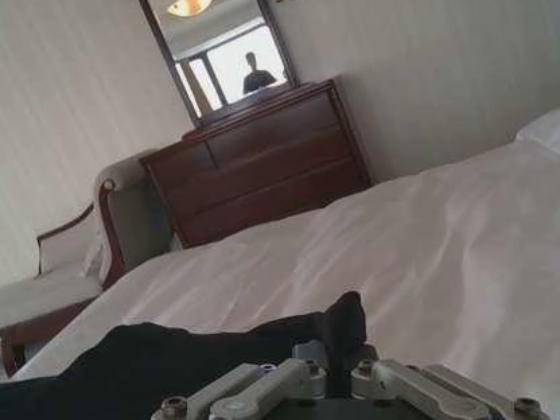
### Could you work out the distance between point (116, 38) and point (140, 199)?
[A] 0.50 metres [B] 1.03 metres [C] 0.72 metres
B

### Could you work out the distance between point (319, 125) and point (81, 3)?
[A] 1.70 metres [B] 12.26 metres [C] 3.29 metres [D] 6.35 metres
A

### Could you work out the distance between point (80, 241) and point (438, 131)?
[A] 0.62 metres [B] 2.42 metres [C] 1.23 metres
B

